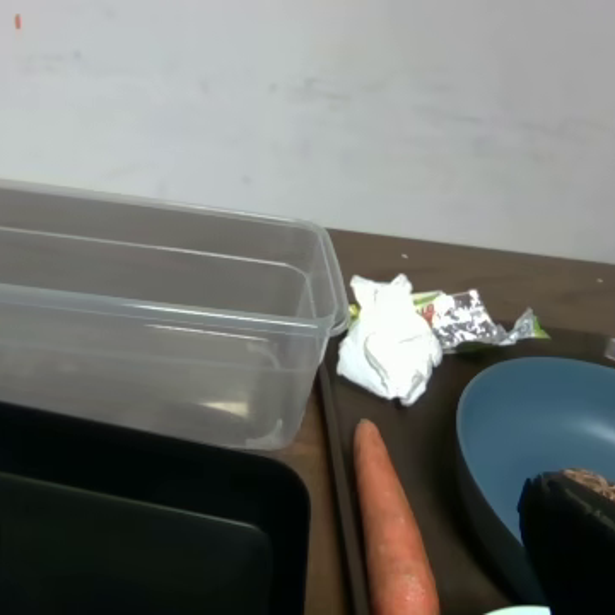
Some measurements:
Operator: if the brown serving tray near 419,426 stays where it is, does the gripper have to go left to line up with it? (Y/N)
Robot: N.
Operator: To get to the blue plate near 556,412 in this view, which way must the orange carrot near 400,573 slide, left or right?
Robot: Right.
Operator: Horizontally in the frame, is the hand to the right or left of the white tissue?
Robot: Left.
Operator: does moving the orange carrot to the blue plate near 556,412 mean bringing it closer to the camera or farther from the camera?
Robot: Farther.
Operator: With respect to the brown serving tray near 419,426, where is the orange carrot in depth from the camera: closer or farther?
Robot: Closer.
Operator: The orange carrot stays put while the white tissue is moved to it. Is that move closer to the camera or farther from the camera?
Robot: Closer.
